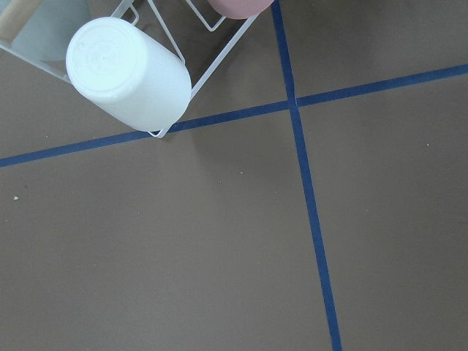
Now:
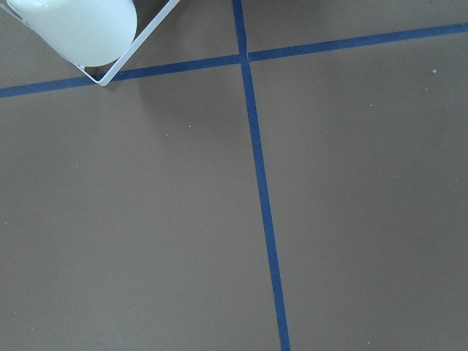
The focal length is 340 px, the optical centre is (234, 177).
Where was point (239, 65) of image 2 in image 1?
[288, 111]
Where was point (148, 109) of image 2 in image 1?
[201, 157]
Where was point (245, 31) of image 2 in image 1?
[293, 77]
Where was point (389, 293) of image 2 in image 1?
[455, 341]
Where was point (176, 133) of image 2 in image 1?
[229, 179]
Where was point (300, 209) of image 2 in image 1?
[355, 253]
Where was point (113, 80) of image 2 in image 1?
[169, 132]
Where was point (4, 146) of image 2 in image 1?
[74, 196]
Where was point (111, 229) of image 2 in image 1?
[171, 273]
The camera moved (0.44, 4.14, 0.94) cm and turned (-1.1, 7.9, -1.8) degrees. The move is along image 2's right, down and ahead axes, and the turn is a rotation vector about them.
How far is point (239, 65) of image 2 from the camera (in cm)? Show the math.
Match in image 1: (288, 111)
Lens distortion: small
Corrected for the turn = (288, 111) rotated by (1.1, -7.9, 1.8) degrees = (243, 106)
Shift in y = 106 − 65 = 41 px
Pixels from centre = 106 − 177 = -71 px
Depth = (focal length × move down − pixels from centre × move ahead) ÷ shift = (340 × 4.14 − (-71) × 0.94) ÷ 41 = (1407.6 − (-66.74)) ÷ 41 = 1474.34 ÷ 41 = 36.0 cm
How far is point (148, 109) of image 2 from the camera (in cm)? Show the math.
Match in image 1: (201, 157)
Lens distortion: small
Corrected for the turn = (201, 157) rotated by (1.1, -7.9, 1.8) degrees = (153, 148)
Shift in y = 148 − 109 = 39 px
Pixels from centre = 148 − 177 = -29 px
Depth = (focal length × move down − pixels from centre × move ahead) ÷ shift = (340 × 4.14 − (-29) × 0.94) ÷ 39 = (1407.6 − (-27.26)) ÷ 39 = 1434.86 ÷ 39 = 36.8 cm
